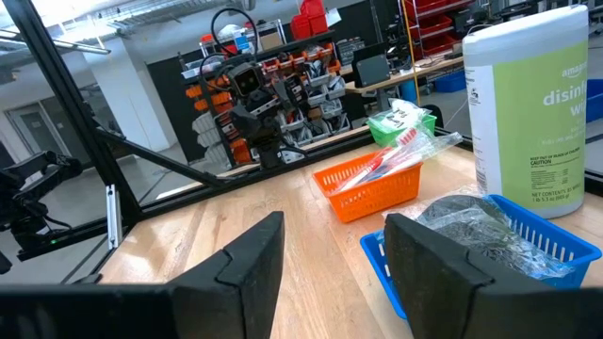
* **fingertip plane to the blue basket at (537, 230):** 5.2in
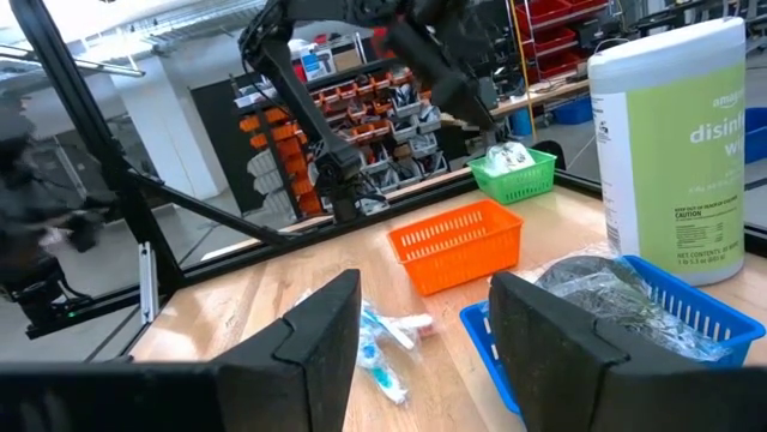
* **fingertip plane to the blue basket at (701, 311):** 4.7in
